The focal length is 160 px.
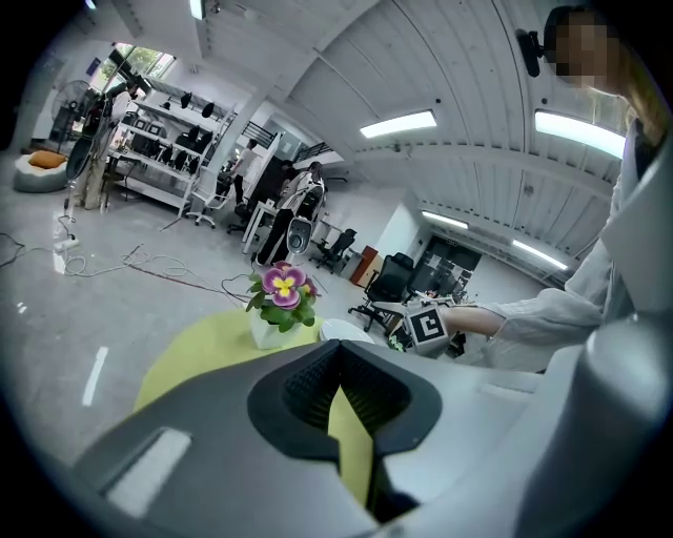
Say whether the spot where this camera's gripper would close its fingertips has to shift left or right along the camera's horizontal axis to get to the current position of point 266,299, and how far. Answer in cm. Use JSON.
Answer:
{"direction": "left", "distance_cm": 10.5}

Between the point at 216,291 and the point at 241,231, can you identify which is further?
the point at 241,231

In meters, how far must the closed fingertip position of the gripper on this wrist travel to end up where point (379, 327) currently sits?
2.32

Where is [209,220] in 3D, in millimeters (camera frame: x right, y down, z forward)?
(-2156, -760, 2201)

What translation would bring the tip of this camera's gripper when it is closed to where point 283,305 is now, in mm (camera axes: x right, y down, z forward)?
(-79, -2, 86)

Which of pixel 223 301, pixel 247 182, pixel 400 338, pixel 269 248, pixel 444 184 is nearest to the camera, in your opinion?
pixel 223 301

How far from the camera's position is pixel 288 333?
239 millimetres

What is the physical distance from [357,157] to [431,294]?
130.85 inches

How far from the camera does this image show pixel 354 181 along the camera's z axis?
494.6 centimetres

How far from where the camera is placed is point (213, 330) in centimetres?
20.7

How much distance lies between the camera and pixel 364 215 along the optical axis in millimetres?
4315

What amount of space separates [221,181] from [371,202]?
3.70m

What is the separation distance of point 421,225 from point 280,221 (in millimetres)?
4162

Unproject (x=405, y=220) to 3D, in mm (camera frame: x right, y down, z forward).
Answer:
(1804, -1214, 4005)

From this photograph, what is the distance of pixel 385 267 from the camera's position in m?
2.29

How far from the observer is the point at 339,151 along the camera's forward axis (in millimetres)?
3206

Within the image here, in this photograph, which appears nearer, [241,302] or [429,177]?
[241,302]

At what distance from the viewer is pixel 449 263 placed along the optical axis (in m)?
4.15

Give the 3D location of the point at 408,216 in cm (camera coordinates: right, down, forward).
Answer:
(191.5, -131.7, 403.1)

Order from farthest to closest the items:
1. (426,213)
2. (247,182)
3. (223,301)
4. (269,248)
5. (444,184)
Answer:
1. (247,182)
2. (426,213)
3. (444,184)
4. (269,248)
5. (223,301)

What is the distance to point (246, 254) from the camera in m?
2.11

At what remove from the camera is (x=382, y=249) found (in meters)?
3.98

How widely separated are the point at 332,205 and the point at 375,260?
2747 millimetres

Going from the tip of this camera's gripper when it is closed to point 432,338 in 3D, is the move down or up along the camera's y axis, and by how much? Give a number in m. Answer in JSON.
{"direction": "down", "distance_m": 0.067}

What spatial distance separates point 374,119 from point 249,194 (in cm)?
381.1

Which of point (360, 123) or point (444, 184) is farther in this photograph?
point (444, 184)

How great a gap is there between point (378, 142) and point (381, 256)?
2.54 meters
